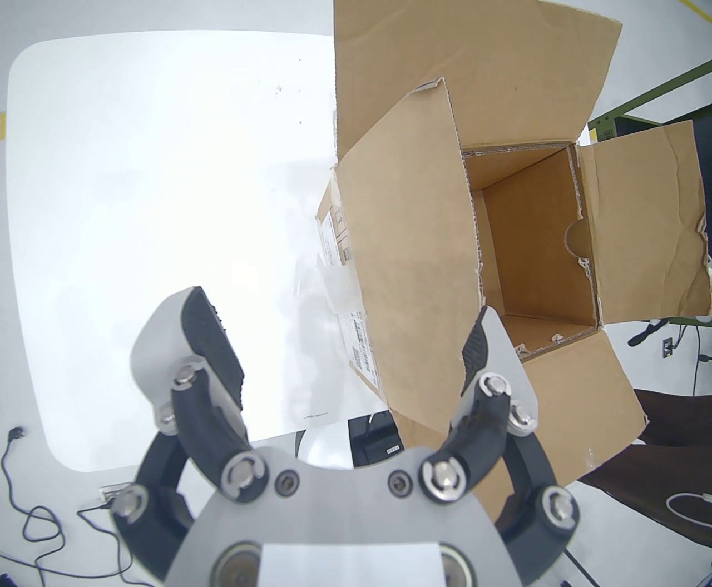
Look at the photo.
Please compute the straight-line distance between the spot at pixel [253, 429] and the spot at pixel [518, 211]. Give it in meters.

0.522 m.

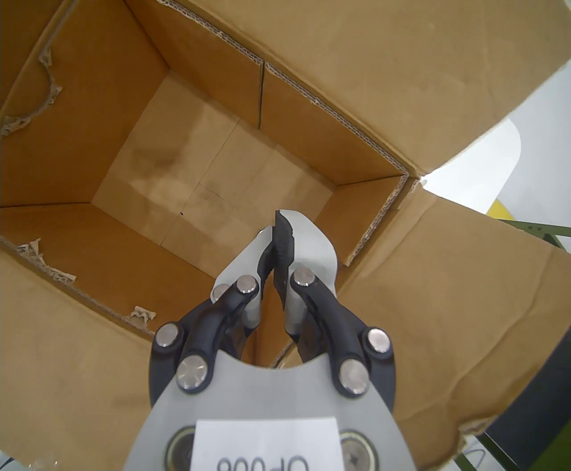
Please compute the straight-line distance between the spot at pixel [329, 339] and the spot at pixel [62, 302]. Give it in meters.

0.209 m.

